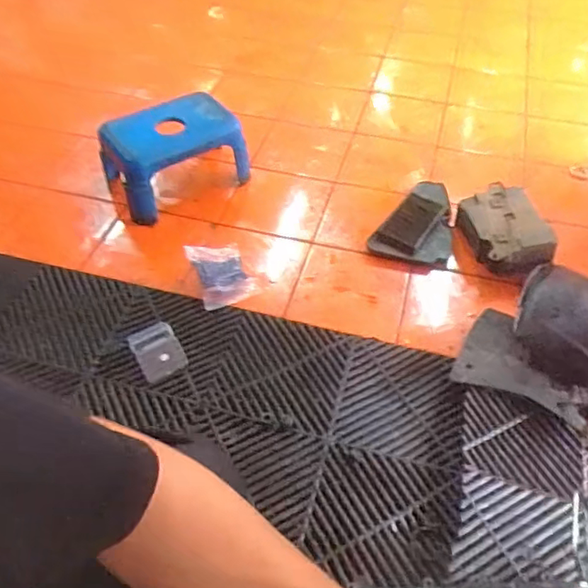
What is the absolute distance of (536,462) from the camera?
0.80m

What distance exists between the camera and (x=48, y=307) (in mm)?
1019

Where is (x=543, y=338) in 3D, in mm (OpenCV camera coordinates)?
(403, 72, 896)

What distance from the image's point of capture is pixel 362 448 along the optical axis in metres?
0.82

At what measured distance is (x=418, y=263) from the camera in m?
1.07

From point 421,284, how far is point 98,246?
0.64 m

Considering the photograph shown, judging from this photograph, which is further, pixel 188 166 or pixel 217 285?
pixel 188 166

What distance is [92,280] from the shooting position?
1031 millimetres

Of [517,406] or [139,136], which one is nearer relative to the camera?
[517,406]

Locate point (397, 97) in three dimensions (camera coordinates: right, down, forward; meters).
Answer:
(0.269, -0.509, 1.436)

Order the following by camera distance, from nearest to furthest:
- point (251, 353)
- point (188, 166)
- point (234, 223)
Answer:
point (251, 353) < point (234, 223) < point (188, 166)

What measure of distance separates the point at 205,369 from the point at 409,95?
95.3 centimetres

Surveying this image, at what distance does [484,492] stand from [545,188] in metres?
0.74

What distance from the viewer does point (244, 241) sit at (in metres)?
1.12

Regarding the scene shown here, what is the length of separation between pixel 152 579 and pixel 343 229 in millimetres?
861

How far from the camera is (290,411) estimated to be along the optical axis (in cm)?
86.0

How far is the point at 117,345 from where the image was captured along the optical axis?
93.1cm

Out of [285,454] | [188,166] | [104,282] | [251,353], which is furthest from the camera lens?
[188,166]

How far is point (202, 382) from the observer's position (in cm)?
89.0

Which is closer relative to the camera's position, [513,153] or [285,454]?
[285,454]

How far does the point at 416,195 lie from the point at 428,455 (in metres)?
0.58

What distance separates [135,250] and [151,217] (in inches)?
4.18

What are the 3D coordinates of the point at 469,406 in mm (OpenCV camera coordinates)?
(269, 172, 852)
